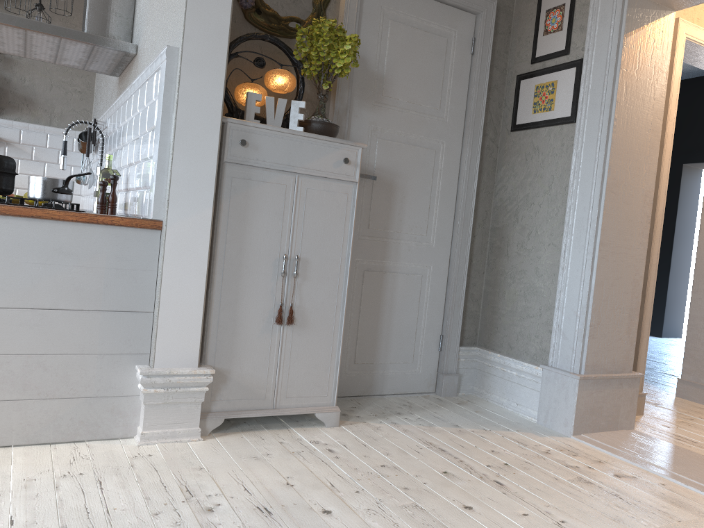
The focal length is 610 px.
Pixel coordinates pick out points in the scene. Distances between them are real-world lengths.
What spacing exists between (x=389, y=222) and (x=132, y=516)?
1.99 metres

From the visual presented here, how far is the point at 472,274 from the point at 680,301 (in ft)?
18.0

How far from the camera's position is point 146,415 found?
7.80 ft

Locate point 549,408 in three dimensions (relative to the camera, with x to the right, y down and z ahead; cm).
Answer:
(101, 74, 311)

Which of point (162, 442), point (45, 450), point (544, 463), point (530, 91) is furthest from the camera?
point (530, 91)

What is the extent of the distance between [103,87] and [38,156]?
3.07ft

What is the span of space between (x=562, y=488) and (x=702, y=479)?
2.29 ft

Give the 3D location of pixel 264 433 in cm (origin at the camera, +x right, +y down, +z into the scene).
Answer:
(-37, 72, 263)

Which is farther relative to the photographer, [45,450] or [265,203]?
[265,203]

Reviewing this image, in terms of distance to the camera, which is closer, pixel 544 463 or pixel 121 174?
pixel 544 463

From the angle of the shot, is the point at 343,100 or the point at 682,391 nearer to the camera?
the point at 343,100

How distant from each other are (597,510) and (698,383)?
240cm

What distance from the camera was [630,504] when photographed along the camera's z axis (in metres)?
2.21

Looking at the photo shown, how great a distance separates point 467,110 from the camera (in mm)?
3515

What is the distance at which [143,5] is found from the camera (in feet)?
10.7

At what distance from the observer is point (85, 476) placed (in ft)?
6.73

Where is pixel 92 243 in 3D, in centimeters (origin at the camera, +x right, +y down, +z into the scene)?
(-95, -8, 230)

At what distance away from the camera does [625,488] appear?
2.36m

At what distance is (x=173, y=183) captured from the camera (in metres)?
2.37

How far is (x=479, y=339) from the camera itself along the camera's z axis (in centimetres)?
370

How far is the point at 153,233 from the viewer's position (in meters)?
2.40

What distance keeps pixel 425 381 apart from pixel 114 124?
234 cm

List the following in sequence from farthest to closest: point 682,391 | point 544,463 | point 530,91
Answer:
point 682,391
point 530,91
point 544,463
